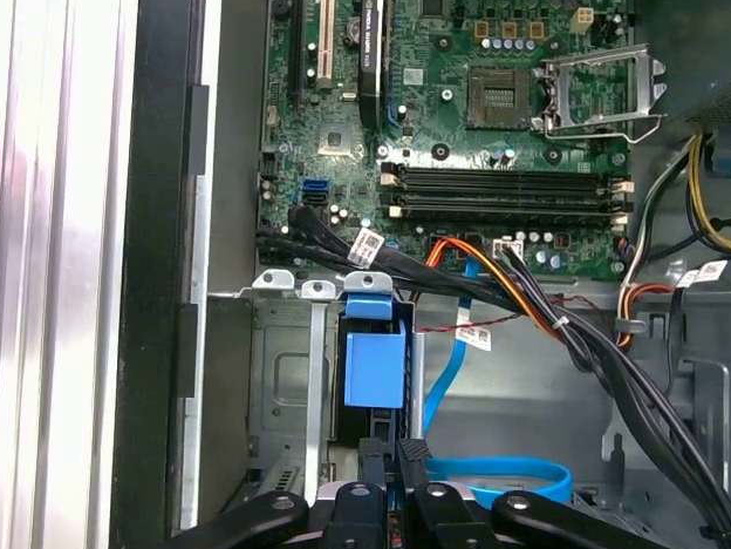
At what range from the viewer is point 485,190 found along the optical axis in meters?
0.302

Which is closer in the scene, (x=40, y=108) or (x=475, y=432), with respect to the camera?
(x=475, y=432)

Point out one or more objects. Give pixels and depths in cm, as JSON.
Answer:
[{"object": "motherboard", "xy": [480, 135], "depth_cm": 31.2}, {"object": "blue-framed disk", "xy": [374, 367], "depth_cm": 16.5}]

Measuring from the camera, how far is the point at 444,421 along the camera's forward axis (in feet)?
1.047

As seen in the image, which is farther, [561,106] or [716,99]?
[561,106]

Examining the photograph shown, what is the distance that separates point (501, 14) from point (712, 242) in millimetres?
198

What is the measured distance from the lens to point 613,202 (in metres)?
0.298

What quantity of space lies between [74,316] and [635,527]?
1.299 feet

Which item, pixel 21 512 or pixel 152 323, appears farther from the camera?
pixel 21 512

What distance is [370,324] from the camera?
6.64 inches

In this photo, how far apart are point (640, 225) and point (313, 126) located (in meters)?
0.225

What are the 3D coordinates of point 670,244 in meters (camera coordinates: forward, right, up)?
(0.315, 0.207, 0.020)

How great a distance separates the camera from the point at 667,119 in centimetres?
28.2

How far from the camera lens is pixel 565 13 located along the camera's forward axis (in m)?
0.315

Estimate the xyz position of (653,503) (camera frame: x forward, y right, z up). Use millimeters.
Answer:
(273, 171, -136)

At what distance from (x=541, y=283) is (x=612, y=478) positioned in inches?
5.61

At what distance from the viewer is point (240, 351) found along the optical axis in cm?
29.3

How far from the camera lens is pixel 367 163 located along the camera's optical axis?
312mm
